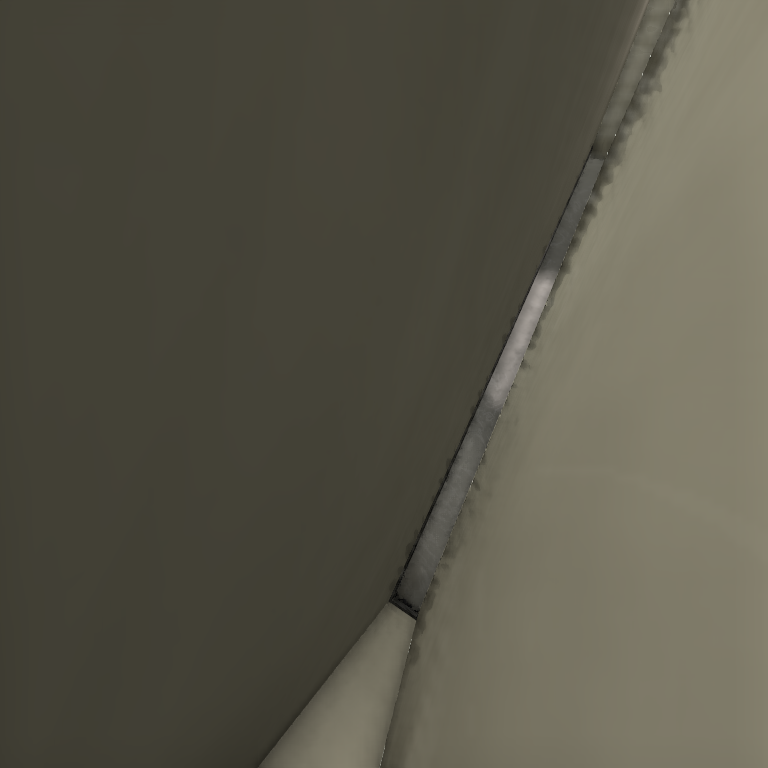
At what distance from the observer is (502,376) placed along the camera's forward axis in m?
1.771

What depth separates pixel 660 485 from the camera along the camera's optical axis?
3.46 inches

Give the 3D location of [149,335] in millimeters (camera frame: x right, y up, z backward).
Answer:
(-58, 12, -75)

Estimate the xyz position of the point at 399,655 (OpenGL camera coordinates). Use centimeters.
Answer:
(4.2, -74.4, -83.6)

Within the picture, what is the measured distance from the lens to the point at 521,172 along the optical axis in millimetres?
397

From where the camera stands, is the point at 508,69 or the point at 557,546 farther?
the point at 508,69

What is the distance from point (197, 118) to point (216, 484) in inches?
4.34

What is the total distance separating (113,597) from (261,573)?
9.2 centimetres

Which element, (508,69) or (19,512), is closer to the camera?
(19,512)

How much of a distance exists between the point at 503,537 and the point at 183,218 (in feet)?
0.991

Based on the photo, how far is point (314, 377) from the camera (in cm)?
14.7

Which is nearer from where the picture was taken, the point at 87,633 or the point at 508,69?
the point at 87,633

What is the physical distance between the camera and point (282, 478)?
15.6cm

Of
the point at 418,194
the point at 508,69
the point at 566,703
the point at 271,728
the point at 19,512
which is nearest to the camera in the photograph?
the point at 19,512

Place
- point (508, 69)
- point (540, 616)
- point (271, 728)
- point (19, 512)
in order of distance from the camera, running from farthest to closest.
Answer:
point (271, 728) → point (508, 69) → point (540, 616) → point (19, 512)

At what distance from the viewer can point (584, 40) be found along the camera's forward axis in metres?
0.440

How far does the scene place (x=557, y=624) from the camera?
11.2cm

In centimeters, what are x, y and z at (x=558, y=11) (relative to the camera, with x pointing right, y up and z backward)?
(15.7, 33.6, -27.5)

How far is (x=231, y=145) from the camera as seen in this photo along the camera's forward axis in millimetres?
76

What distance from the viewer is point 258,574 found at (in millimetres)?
172

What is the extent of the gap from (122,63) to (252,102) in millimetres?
29

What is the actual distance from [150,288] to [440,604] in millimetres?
667

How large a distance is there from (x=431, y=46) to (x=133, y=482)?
0.658 ft
